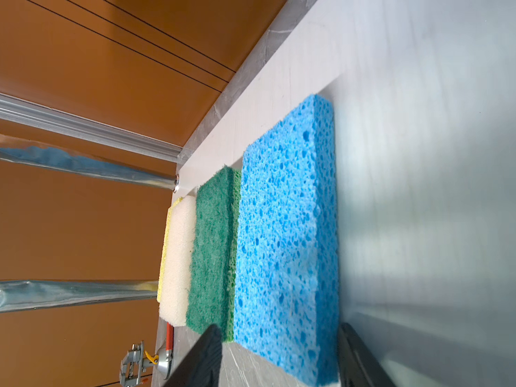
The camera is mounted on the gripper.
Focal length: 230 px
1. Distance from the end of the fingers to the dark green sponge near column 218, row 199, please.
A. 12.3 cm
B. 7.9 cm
A
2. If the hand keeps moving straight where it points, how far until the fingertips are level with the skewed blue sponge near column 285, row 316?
1.5 cm
